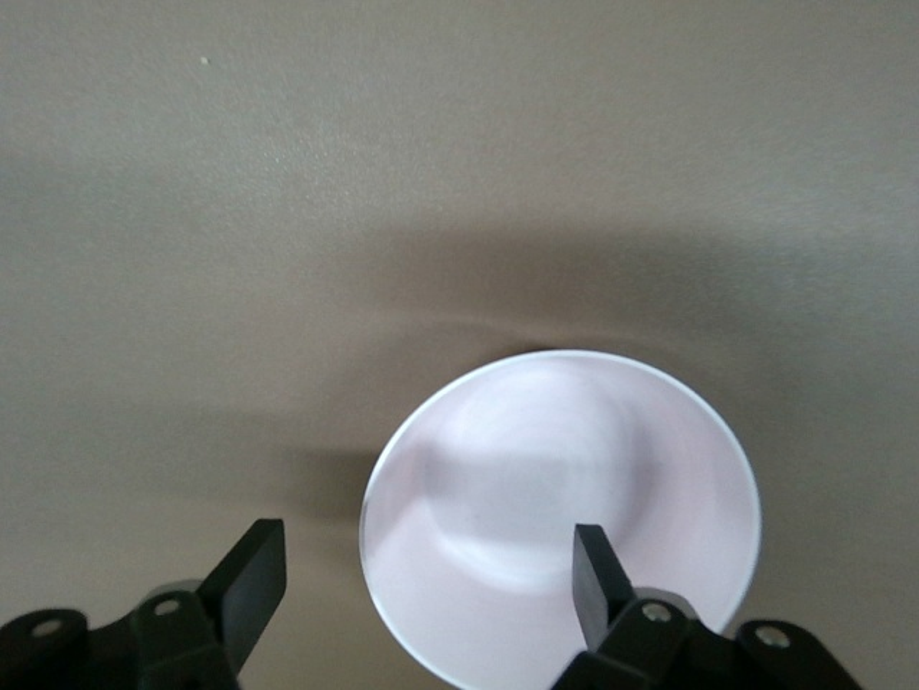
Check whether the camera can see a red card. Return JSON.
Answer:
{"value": false}
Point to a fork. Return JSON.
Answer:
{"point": null}
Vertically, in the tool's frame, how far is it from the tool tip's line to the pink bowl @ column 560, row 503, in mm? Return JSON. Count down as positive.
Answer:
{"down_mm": -3}
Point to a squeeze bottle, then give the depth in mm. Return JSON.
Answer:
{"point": null, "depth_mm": null}
